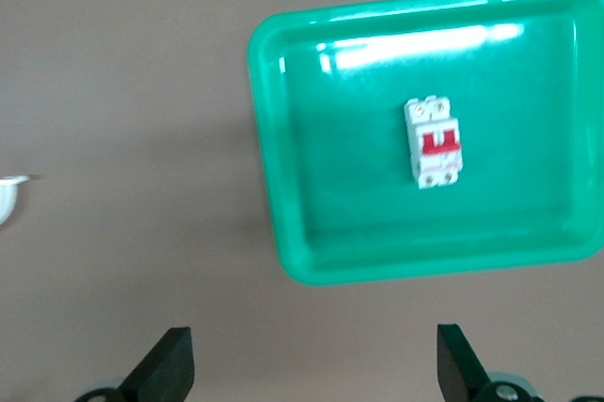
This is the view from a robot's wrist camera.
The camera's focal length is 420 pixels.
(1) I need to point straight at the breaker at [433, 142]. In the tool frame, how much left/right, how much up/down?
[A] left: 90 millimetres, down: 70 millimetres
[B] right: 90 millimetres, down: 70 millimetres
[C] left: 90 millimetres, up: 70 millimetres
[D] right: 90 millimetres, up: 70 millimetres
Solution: D
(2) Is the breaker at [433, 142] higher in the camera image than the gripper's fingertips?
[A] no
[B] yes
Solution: B
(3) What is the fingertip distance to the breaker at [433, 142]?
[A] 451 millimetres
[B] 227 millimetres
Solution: B
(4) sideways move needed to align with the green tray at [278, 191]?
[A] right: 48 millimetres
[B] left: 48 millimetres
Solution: B
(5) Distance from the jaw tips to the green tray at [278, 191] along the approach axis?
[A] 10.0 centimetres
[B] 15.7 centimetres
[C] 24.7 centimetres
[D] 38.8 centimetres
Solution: C
